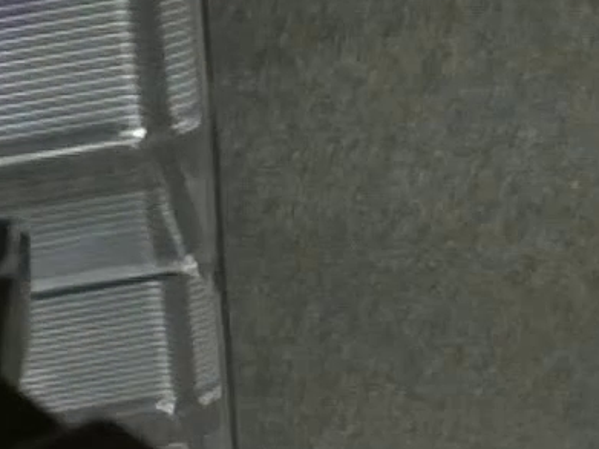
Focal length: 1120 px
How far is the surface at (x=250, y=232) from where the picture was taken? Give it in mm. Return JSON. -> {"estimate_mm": 384}
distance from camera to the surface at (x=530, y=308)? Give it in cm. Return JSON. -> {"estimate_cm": 42.6}
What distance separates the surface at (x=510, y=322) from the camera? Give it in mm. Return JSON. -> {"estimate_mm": 427}
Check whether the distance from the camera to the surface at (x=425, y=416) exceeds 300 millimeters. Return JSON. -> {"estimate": true}
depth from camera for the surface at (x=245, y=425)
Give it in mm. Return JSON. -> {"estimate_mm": 423}
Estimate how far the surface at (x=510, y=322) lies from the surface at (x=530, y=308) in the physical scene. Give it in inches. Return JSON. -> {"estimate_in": 0.3}
